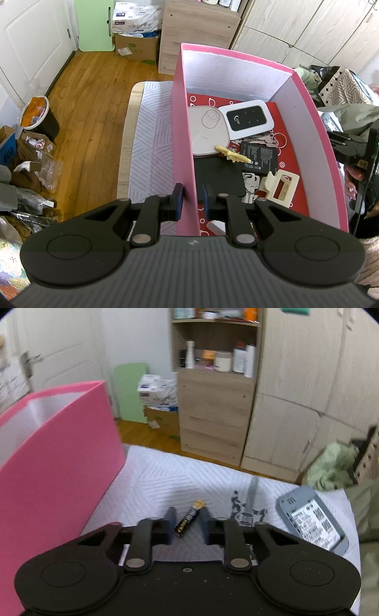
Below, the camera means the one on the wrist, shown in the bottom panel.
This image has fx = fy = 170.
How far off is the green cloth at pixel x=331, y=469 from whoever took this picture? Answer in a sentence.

The green cloth at pixel x=331, y=469 has a depth from the camera of 70.8 centimetres.

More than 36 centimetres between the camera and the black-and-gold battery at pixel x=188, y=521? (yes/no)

no

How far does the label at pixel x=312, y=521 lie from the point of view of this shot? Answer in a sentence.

The camera depth at the label at pixel x=312, y=521 is 15.0 centimetres.

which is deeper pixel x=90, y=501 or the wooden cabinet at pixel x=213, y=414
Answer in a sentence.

Of pixel x=90, y=501 and the wooden cabinet at pixel x=213, y=414, the camera is farther from the wooden cabinet at pixel x=213, y=414.

